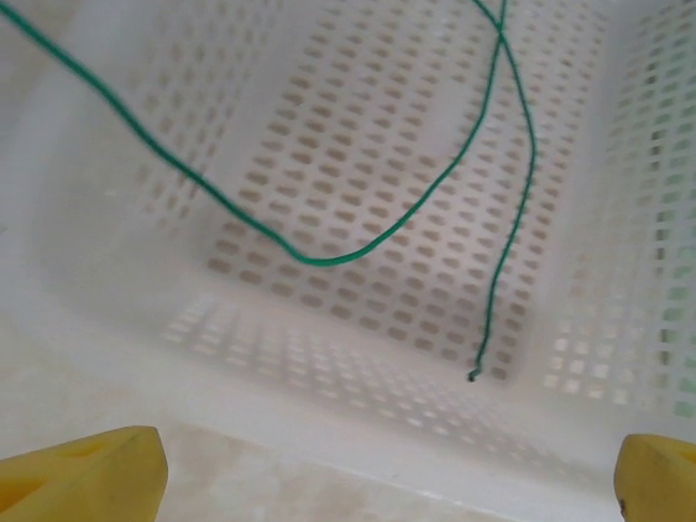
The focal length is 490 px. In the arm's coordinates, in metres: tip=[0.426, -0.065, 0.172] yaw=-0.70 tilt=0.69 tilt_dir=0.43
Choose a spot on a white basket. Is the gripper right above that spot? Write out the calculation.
White basket: pixel (317, 94)
Going straight down, the gripper lands at: (333, 421)
Offset right in the picture ~ 0.009 m, ignoring height (the point only appears left of the landing spot because of the viewpoint)
Offset up in the picture ~ 0.155 m
Picture right, in the arm's axes = (cos(yaw), sin(yaw)) = (cos(-0.70), sin(-0.70)) = (0.765, -0.644)
Picture up, in the arm's axes = (-sin(yaw), cos(yaw)) = (0.644, 0.765)
Move = offset right * picture right + offset up * picture up = 0.009 * (0.765, -0.644) + 0.155 * (0.644, 0.765) = (0.107, 0.113) m
Goal = tip + move = (0.426, -0.065) + (0.107, 0.113) = (0.533, 0.048) m
Length of the move = sqrt(0.107**2 + 0.113**2) = 0.156 m
Lined up (within 0.02 m)? 0.156 >= 0.02, so no
